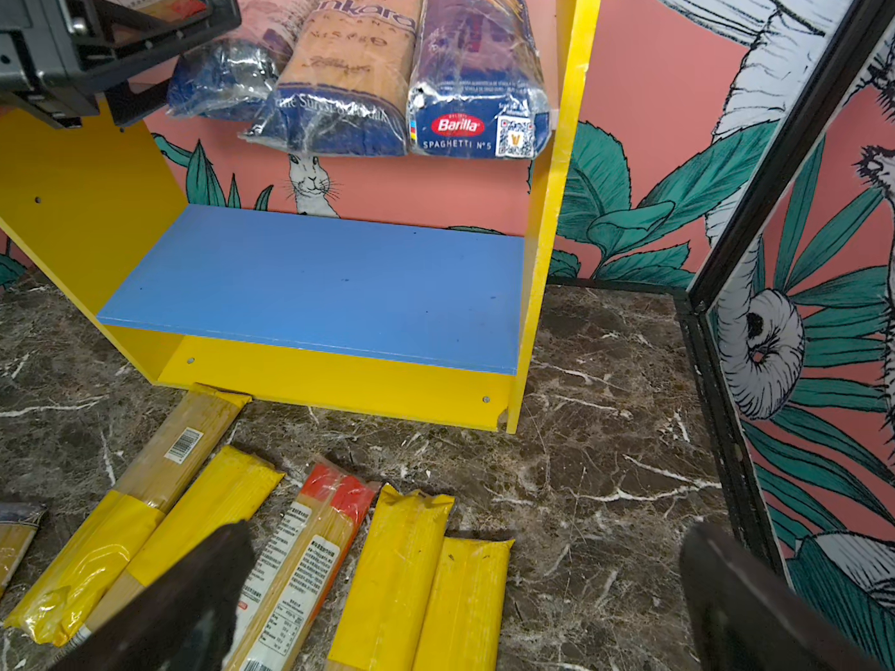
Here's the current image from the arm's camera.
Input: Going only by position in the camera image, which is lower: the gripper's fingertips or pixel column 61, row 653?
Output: Pixel column 61, row 653 is lower in the camera image.
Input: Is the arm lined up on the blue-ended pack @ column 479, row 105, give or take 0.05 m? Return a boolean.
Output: False
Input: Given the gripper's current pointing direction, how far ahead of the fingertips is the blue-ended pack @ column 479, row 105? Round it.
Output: 16 cm from the fingertips.
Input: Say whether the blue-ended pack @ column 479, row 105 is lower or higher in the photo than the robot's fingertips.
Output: In the photo, the blue-ended pack @ column 479, row 105 appears higher than the robot's fingertips.
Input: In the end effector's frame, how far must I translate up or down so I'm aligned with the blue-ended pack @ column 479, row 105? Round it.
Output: It's 7 cm up.
